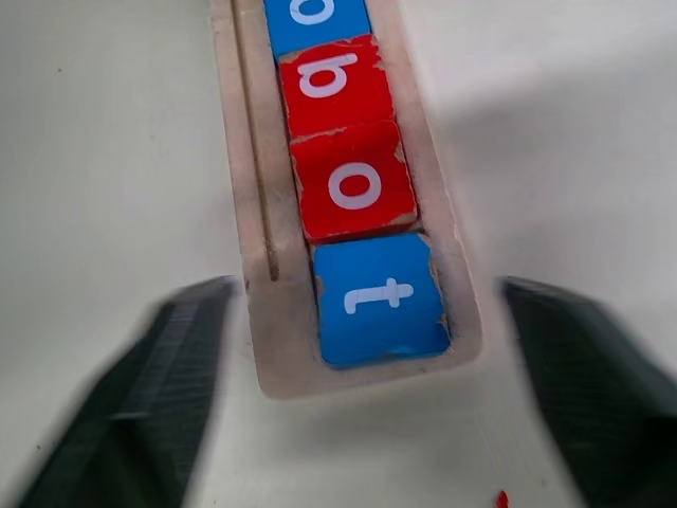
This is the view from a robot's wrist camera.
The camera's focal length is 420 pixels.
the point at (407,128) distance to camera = 13 centimetres
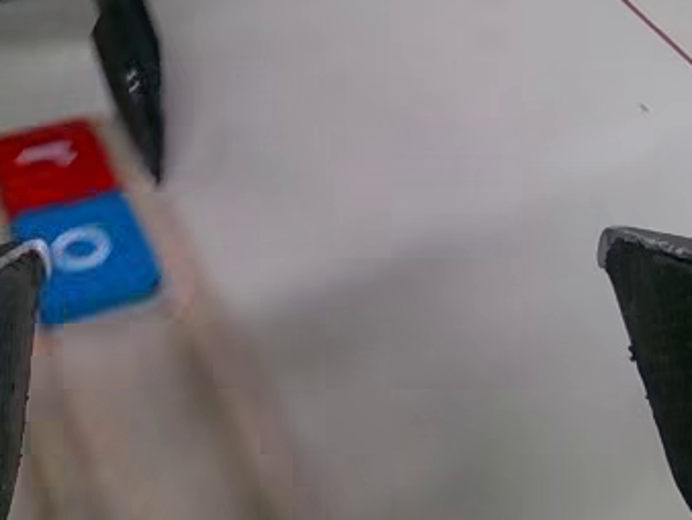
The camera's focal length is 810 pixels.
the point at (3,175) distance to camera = 23 centimetres
